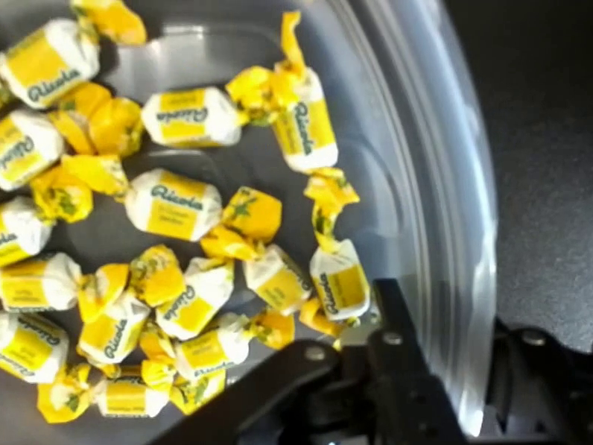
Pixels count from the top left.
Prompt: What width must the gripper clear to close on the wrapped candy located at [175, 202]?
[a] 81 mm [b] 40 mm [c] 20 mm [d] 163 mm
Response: [c] 20 mm

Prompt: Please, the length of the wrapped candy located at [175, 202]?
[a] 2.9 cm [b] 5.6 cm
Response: [a] 2.9 cm

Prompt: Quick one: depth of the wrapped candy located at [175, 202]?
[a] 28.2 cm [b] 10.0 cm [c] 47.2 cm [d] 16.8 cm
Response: [d] 16.8 cm

